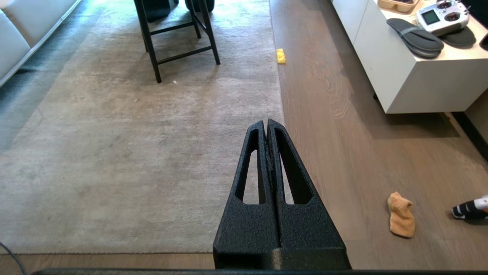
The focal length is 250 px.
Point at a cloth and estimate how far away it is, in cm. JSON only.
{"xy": [401, 215], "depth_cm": 94.4}
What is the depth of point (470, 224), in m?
0.956
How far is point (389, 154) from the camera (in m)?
1.167
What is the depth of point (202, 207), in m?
1.037
